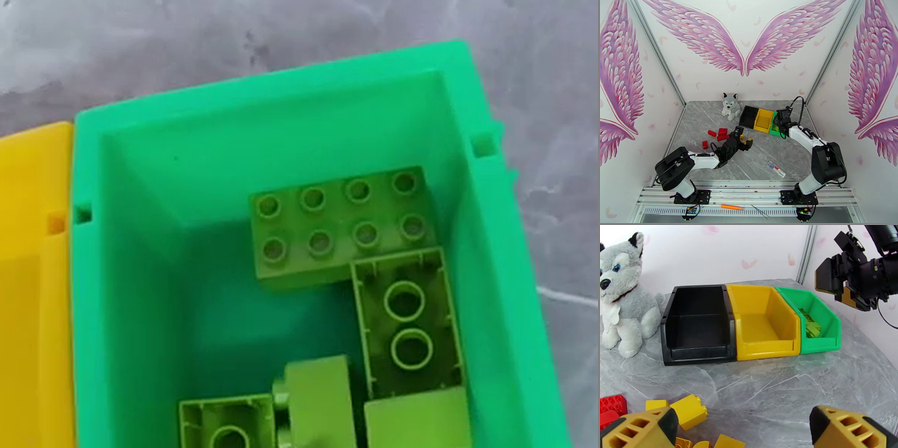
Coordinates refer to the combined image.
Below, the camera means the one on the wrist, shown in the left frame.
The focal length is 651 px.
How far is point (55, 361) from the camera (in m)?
0.16
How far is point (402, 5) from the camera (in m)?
0.28
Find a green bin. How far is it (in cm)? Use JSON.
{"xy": [138, 204], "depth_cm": 20.4}
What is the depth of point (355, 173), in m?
0.22
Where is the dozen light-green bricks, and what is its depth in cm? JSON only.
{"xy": [343, 226], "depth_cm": 22.0}
